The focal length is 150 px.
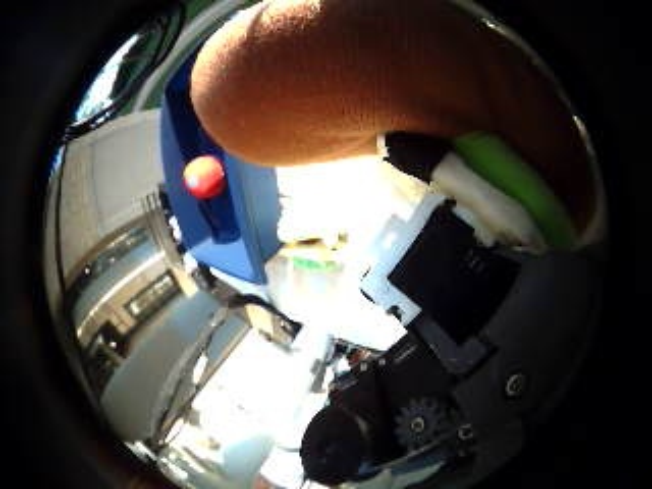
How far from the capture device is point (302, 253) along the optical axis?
18.7cm

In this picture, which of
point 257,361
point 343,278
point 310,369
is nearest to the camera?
point 343,278

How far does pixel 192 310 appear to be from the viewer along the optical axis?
292.3 cm

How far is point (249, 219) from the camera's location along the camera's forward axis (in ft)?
0.504

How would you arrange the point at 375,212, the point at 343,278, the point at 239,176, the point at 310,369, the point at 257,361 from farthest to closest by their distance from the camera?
the point at 257,361 > the point at 310,369 > the point at 343,278 > the point at 375,212 > the point at 239,176

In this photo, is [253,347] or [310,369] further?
[253,347]

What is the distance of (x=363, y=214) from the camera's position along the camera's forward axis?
19.4 cm

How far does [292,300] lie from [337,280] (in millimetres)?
146

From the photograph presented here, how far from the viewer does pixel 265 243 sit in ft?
0.654

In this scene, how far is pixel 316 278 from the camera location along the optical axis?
278 millimetres

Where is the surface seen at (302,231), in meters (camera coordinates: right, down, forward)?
(-0.024, -0.010, 0.171)

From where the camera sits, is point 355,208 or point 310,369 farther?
point 310,369

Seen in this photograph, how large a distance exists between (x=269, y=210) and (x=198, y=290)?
16.319 ft

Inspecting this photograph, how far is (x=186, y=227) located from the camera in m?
0.257

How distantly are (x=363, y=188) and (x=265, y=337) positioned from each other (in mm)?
3497

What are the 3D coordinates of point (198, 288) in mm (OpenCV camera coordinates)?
(-3583, 1380, 3526)

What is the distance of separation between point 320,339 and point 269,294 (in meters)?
0.185

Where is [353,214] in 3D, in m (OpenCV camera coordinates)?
(0.039, -0.033, 0.199)

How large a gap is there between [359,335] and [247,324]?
3615 millimetres

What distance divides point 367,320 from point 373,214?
215 millimetres

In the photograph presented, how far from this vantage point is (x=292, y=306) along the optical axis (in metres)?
0.356

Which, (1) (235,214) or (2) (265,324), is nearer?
(1) (235,214)

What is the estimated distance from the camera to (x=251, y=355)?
2.444 m
